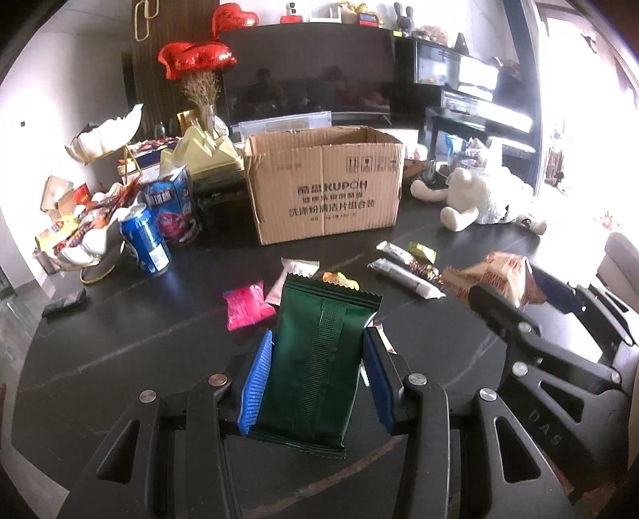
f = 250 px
More than 82 cm between the camera and point (502, 181)? Write 1 for yes and 0 for no. -> 0
Point (162, 315) is how far from the camera? [cm] -> Roughly 29 cm
Estimate how far from the lens point (362, 103) is. [cm] -> Roughly 144 cm
What distance separates point (502, 181) from point (371, 234)? [cm] -> Roughly 32 cm
i need the depth for point (316, 85)
[cm] -> Roughly 131 cm
Report the depth value at point (303, 198). [cm] -> Roughly 35 cm
Out of point (371, 234) and point (323, 464), which is closer in? -> Point (323, 464)
Distance, point (303, 198) to point (162, 315)? [cm] -> Roughly 26 cm
